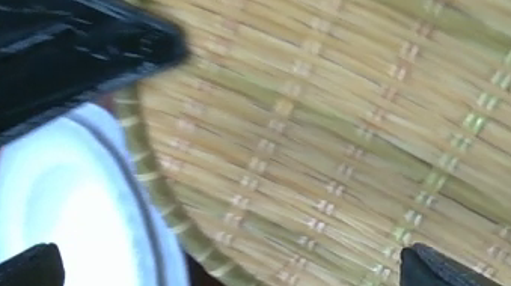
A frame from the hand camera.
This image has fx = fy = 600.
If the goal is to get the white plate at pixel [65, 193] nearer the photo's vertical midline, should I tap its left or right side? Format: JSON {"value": "left"}
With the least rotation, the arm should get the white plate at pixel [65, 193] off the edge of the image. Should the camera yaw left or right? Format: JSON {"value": "right"}
